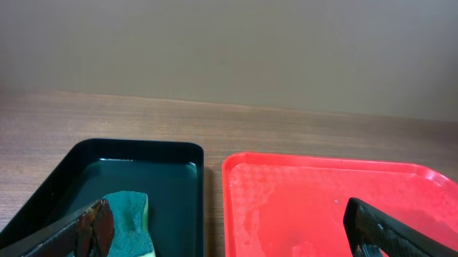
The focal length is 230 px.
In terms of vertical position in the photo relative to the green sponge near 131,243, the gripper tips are further up.
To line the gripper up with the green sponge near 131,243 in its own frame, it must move 0.124 meters down.
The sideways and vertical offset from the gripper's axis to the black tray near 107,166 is 0.184 meters left and 0.133 meters down.
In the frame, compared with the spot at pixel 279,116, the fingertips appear lower.
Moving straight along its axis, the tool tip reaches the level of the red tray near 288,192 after 0.203 meters.
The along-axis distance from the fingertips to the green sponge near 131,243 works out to 0.079 meters.
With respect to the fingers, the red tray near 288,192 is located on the right.
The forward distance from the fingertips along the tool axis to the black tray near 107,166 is 0.217 meters.
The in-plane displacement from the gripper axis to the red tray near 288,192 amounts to 0.090 meters right and 0.169 meters down.
